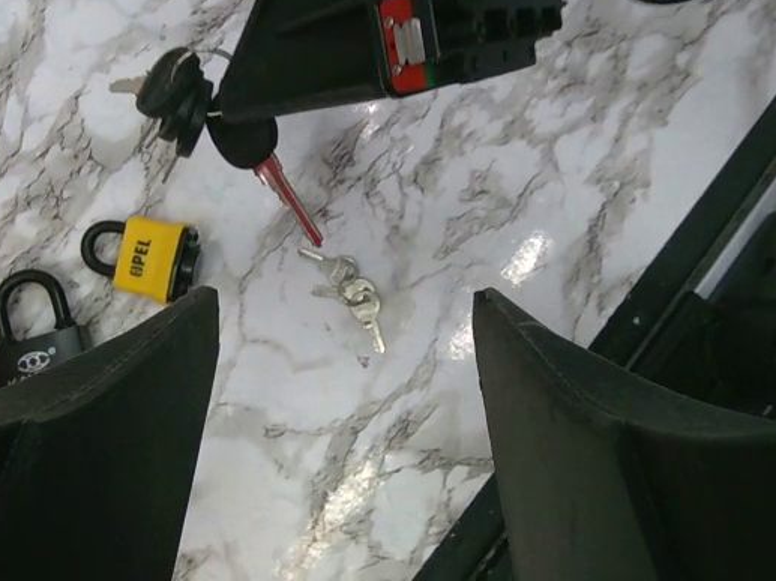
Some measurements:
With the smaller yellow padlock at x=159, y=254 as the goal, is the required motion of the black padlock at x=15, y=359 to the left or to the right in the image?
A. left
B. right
B
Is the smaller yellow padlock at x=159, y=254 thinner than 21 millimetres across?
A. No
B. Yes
A
